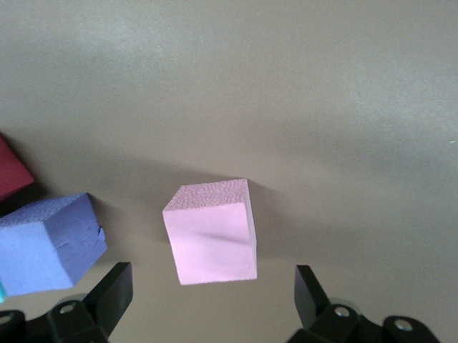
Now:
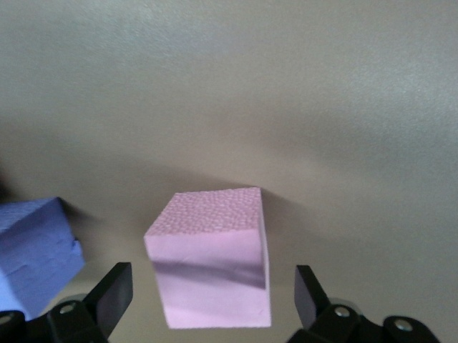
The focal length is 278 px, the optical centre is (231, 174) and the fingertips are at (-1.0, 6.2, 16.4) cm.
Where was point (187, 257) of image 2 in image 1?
[193, 226]
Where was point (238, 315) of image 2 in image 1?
[232, 270]
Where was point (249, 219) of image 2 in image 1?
[237, 197]
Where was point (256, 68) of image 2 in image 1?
[240, 89]
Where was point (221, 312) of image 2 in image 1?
[219, 269]
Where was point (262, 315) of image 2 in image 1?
[250, 269]
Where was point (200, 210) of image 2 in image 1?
[202, 195]
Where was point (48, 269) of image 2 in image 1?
[82, 248]
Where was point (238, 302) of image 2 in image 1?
[232, 260]
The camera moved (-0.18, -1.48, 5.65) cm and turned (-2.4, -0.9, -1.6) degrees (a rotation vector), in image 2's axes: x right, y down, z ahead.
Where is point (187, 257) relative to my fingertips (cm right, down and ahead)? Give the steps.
Same point in image 1: (193, 226)
Lens distortion: small
Without the rotation = (193, 226) rotated by (2.4, 0.9, 1.6) degrees = (196, 213)
Parallax in y = 213 - 257 = -44 px
Pixels from centre = 213 - 174 = 39 px
Depth = (focal length × move down - pixels from centre × move ahead) / parallax = (278 × (-1.48) - 39 × 5.65) / (-44) = (-411.44 - 220.35) / (-44) = -631.79 / (-44) = 14.4 cm
Right of the camera = (x - centre x) × depth / focal length = (187 - 231) × 14.4 / 278 = -2.3 cm
Down from the camera = (y - centre y) × depth / focal length = (257 - 174) × 14.4 / 278 = 4.3 cm
From the fingertips = (right, down, depth) - fingertips = (-2.3, 4.3, 14.4) - (-1.0, 6.2, 16.4) = (-1.3, -1.9, -2.0) cm
Between the fingers? no
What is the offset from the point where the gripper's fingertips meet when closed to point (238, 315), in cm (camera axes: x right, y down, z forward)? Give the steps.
Same point in image 1: (232, 270)
Lens distortion: small
Without the rotation = (232, 270) rotated by (2.4, 0.9, 1.6) degrees = (234, 257)
Parallax in y = 257 - 315 = -58 px
Pixels from centre = 257 - 174 = 83 px
Depth = (focal length × move down - pixels from centre × move ahead) / parallax = (278 × (-1.48) - 83 × 5.65) / (-58) = (-411.44 - 468.95) / (-58) = -880.39 / (-58) = 15.2 cm
Right of the camera = (x - centre x) × depth / focal length = (238 - 231) × 15.2 / 278 = 0.4 cm
Down from the camera = (y - centre y) × depth / focal length = (315 - 174) × 15.2 / 278 = 7.7 cm
From the fingertips = (right, down, depth) - fingertips = (0.4, 7.7, 15.2) - (-1.0, 6.2, 16.4) = (1.4, 1.5, -1.2) cm
Between the fingers? maybe
